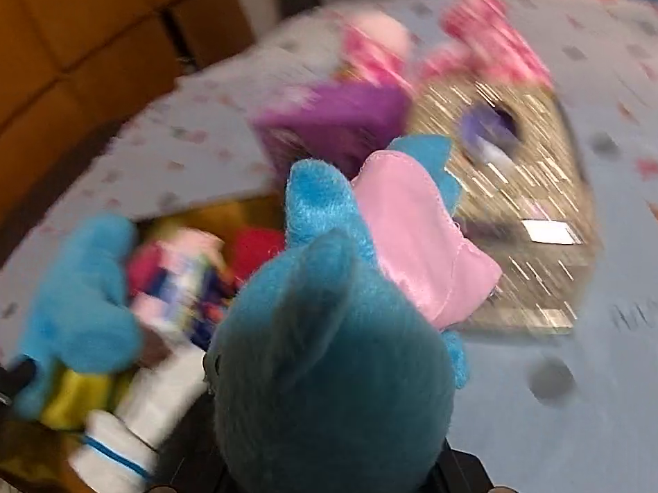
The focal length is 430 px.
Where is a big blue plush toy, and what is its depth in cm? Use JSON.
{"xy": [80, 326], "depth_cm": 23.4}
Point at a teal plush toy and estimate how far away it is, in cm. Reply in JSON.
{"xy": [333, 382], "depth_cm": 7.0}
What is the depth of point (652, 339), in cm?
23.2
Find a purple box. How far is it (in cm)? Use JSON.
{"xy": [338, 123], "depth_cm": 29.3}
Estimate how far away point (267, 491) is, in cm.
7.8
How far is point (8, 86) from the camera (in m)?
0.720
